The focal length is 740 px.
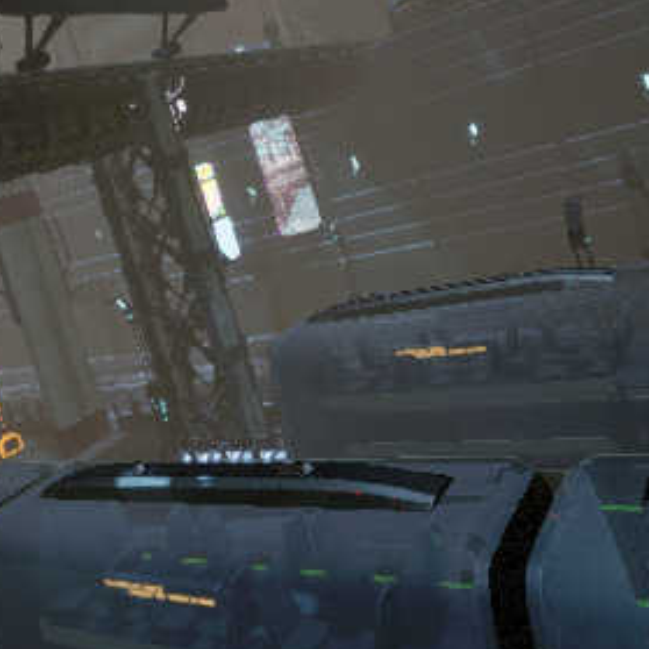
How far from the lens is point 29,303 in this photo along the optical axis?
27.7 metres

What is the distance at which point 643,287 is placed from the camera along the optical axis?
28469 millimetres

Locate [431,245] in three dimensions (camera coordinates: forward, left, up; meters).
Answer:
(32.34, -4.55, 3.63)

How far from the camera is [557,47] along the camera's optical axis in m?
26.8

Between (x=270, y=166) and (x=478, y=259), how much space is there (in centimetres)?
1076

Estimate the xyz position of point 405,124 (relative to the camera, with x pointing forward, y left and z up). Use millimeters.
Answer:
(31043, -3453, 8679)

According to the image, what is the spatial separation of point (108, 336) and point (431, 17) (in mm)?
27258

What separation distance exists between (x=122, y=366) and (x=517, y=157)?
2439 cm

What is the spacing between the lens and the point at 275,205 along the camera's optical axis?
35856mm

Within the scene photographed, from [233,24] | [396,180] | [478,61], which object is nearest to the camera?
[478,61]

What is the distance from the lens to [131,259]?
75.3 feet

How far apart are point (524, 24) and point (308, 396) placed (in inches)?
722

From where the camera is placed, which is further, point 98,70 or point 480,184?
point 480,184

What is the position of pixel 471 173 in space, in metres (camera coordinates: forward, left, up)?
(30.28, -5.96, 6.36)

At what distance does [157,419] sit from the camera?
85.9 ft

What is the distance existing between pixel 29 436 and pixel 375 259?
17183 millimetres

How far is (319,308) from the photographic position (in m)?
36.8

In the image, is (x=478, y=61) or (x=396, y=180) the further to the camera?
(x=396, y=180)

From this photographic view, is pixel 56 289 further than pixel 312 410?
Yes

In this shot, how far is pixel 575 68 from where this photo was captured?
2679 centimetres

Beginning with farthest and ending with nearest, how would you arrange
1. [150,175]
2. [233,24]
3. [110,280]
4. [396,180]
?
[233,24], [110,280], [150,175], [396,180]

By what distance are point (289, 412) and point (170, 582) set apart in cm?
761

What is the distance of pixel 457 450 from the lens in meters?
14.6
